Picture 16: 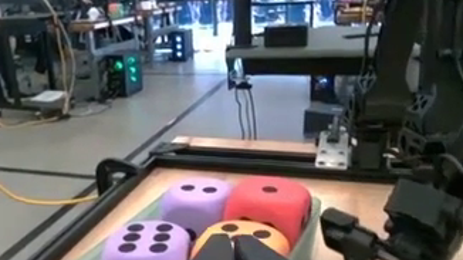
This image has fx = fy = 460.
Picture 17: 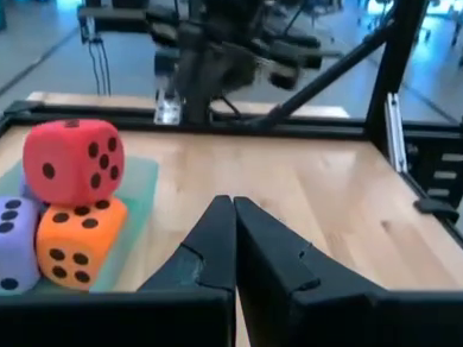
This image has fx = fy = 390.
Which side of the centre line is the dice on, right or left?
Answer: left
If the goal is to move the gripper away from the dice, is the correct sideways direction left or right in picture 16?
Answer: right
